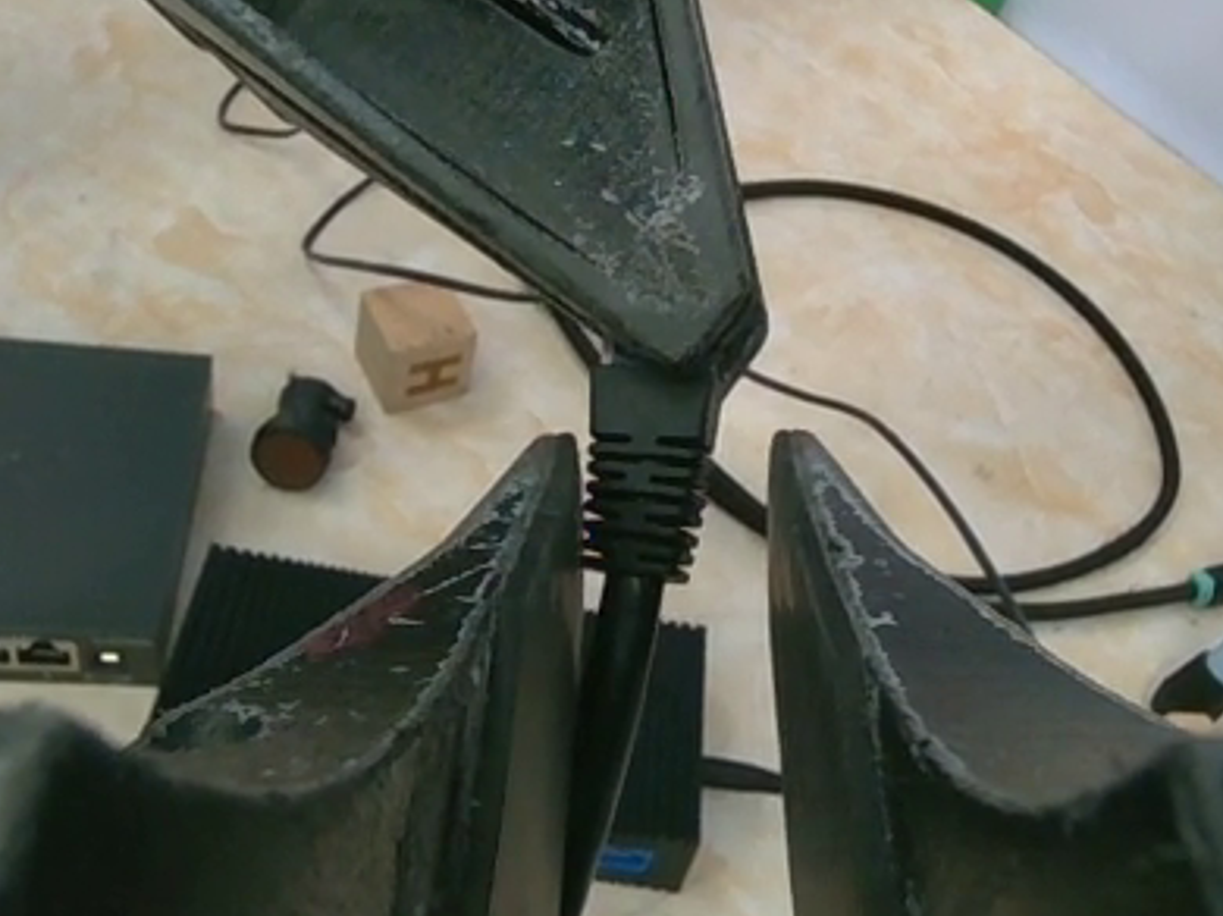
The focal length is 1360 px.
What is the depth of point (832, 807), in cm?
7.7
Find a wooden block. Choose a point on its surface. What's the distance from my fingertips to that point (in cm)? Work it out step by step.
Where the fingertips would meet: at (679, 464), depth ≈ 14.9 cm
Wooden block: at (415, 330), depth ≈ 43.7 cm
Ahead = object depth − fingertip depth = 43.7 − 14.9 = 28.8 cm
Right of the fingertips ≈ -9.3 cm
Down from the fingertips ≈ -0.3 cm
Straight-line distance = √(ahead² + right² + down²) = √(28.8² + (-9.3)² + (-0.3)²) = 30.3 cm
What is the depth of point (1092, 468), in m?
0.512
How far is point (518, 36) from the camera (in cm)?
14.9
